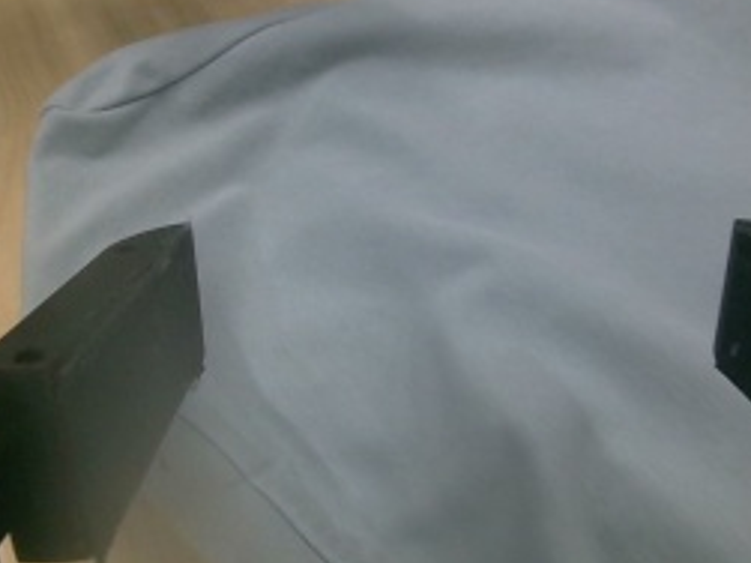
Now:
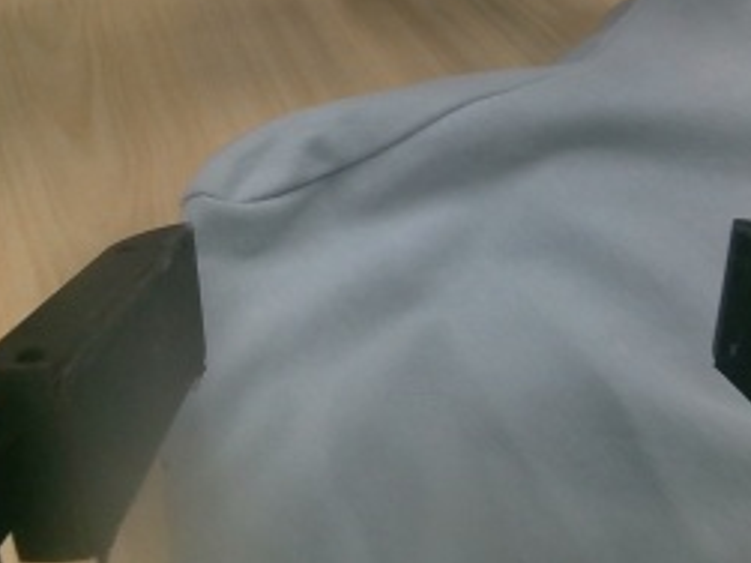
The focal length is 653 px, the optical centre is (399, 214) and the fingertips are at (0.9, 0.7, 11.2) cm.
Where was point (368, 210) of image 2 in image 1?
[193, 117]
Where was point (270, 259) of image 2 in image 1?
[113, 156]
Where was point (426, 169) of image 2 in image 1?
[235, 80]
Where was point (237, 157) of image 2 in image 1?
[84, 79]
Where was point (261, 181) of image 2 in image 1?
[103, 95]
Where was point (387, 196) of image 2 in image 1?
[206, 104]
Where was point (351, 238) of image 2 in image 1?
[178, 137]
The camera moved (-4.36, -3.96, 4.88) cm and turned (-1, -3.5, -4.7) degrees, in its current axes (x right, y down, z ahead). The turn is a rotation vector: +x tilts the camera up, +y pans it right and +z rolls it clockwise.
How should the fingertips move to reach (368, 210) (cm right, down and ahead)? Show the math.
In image 1: (193, 117)
Lens distortion: small
Corrected for the turn = (193, 117) rotated by (1, 3.5, 4.7) degrees = (244, 92)
Shift in x = 244 - 368 = -124 px
Pixels from centre = 244 - 399 = -155 px
Depth = (focal length · move right - pixels from centre · move ahead) / shift = (653 · (-4.36) - (-155) · 4.88) / (-124) = (-2847.08 - (-756.4)) / (-124) = -2090.68 / (-124) = 16.9 cm
Right of the camera = (x - centre x) · depth / focal length = (368 - 399) · 16.9 / 653 = -0.8 cm
Down from the camera = (y - centre y) · depth / focal length = (210 - 214) · 16.9 / 653 = -0.1 cm
Offset = (right, down, depth) - fingertips = (-0.8, -0.1, 16.9) - (0.9, 0.7, 11.2) = (-1.7, -0.8, 5.7) cm
Would the fingertips close on that exact spot? no
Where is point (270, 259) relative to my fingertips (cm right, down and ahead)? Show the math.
In image 1: (113, 156)
Lens distortion: small
Corrected for the turn = (113, 156) rotated by (1, 3.5, 4.7) degrees = (165, 125)
Shift in y = 125 - 259 = -134 px
Pixels from centre = 125 - 214 = -89 px
Depth = (focal length · move down - pixels from centre · move ahead) / shift = (653 · (-3.96) - (-89) · 4.88) / (-134) = (-2585.88 - (-434.32)) / (-134) = -2151.56 / (-134) = 16.1 cm
Right of the camera = (x - centre x) · depth / focal length = (270 - 399) · 16.1 / 653 = -3.2 cm
Down from the camera = (y - centre y) · depth / focal length = (259 - 214) · 16.1 / 653 = 1.1 cm
Offset = (right, down, depth) - fingertips = (-3.2, 1.1, 16.1) - (0.9, 0.7, 11.2) = (-4.1, 0.4, 4.9) cm
Would the fingertips close on that exact spot? no
